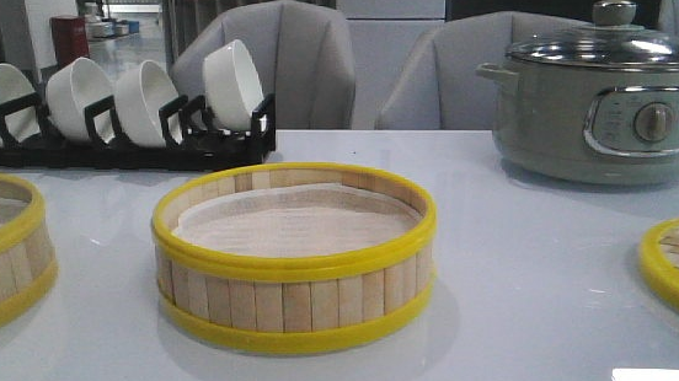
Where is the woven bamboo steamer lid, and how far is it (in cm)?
(678, 284), 44.9 cm
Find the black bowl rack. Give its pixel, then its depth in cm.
(22, 138), 85.4 cm
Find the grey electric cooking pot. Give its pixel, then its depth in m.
(609, 127), 0.636 m
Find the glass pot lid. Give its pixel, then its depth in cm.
(614, 38), 69.8 cm
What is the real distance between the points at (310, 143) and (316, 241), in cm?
44.3
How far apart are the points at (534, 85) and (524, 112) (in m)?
0.031
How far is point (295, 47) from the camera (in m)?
1.548
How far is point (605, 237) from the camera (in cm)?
58.3
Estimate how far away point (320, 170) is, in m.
0.573
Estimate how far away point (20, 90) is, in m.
0.840
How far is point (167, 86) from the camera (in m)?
0.825
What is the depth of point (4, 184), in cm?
54.5
